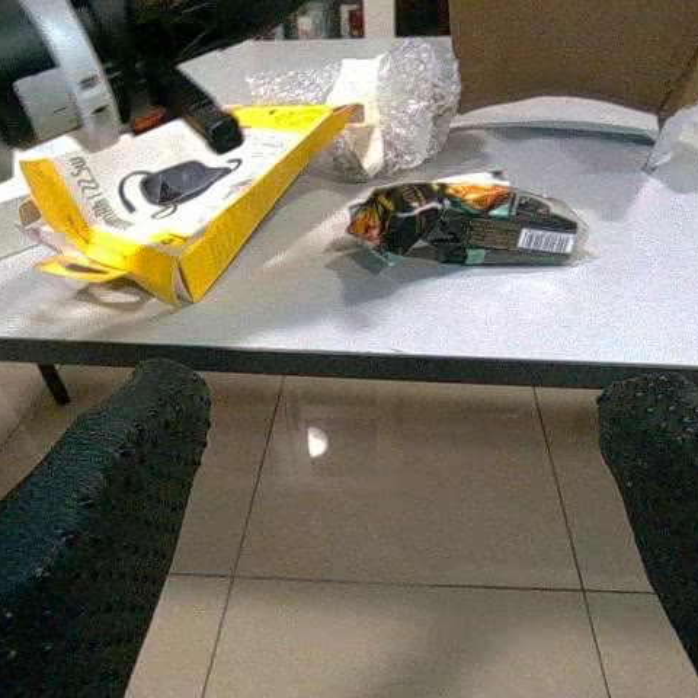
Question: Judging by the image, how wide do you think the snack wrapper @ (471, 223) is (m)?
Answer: about 0.043 m

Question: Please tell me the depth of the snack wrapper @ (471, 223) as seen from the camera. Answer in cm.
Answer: about 28.3 cm

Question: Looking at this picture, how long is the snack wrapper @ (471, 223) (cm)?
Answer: about 11.5 cm

